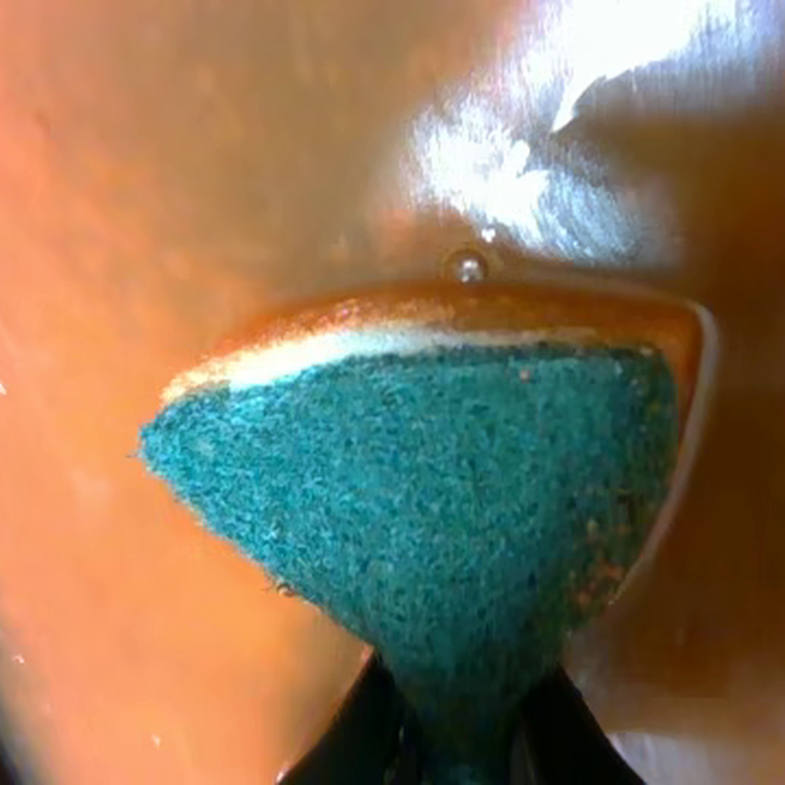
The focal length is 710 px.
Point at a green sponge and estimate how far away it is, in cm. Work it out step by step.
Position in the image: (450, 480)
Edge pixels: (320, 607), (606, 347)
Apparent size = sqrt((606 - 320)^2 + (607 - 347)^2) = 387 px
Physical size: about 4.0 cm
Distance from the camera = focal length * physical size / apparent size = 710 * 4.0 / 387 = 7.3 cm
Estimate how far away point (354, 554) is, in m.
0.072
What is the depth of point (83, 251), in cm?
9.1
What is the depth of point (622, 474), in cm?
7.1
